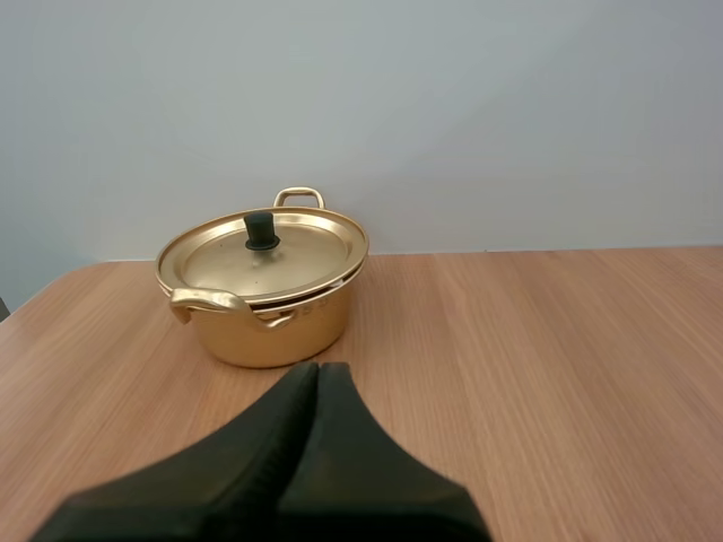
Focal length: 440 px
1. How far is point column 381, row 317 located from the pot at pixel column 266, row 328 in inches?
4.9in
2. how far away is the small black knob at pixel column 261, row 232 from the camera in this shot
Report lengths in inches.
13.6in
3. How far is the small black knob at pixel column 261, row 232 from point column 304, row 356 in inches?
4.0in
4. how far is point column 696, row 513 from point column 129, row 234 in real life
Report lengths in inches.
21.5in
